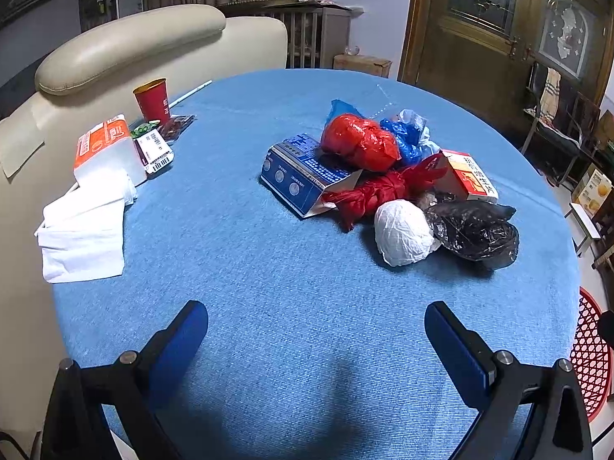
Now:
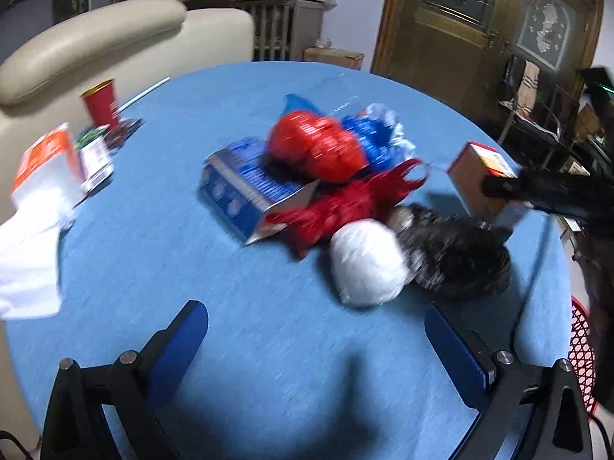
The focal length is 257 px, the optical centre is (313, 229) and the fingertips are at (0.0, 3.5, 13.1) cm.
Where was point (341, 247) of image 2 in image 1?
[382, 219]
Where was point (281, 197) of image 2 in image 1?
[334, 180]
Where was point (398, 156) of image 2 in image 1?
[425, 153]
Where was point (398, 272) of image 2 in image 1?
[426, 238]
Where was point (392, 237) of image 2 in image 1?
[421, 213]
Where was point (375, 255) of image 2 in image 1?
[409, 224]
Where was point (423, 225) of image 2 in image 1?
[446, 203]
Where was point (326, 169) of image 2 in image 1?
[370, 160]
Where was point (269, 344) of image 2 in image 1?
[321, 296]
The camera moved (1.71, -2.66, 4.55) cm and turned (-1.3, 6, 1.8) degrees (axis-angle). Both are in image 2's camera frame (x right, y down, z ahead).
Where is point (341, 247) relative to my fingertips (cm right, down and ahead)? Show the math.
Match in image 1: (382, 219)
Lens distortion: small
Without the rotation = (382, 219) rotated by (1.3, -6, -1.8) degrees = (353, 212)
Disparity in y = 212 − 247 = -35 px
Pixels from centre = 212 − 229 = -17 px
Depth = (focal length × move down − pixels from centre × move ahead) / disparity = (257 × (-2.66) − (-17) × 4.55) / (-35) = (-683.62 − (-77.35)) / (-35) = -606.27 / (-35) = 17.3 cm
Right of the camera = (x − centre x) × depth / focal length = (341 − 313) × 17.3 / 257 = 1.9 cm
Down from the camera = (y − centre y) × depth / focal length = (247 − 229) × 17.3 / 257 = 1.2 cm
Offset = (right, down, depth) − fingertips = (1.9, 1.2, 17.3) − (0.0, 3.5, 13.1) = (1.9, -2.3, 4.2) cm
Would the fingertips close on that exact spot? no
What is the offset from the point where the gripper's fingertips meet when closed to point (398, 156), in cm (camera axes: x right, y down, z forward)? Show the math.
Match in image 1: (425, 153)
Lens distortion: too large to triangulate
Estimated depth ≈ 25.9 cm
Right of the camera ≈ 9.2 cm
Down from the camera ≈ -7.9 cm
Offset = (right, down, depth) − fingertips = (9.2, -7.9, 25.9) − (0.0, 3.5, 13.1) = (9.2, -11.4, 12.8) cm
Would the fingertips close on that exact spot? no
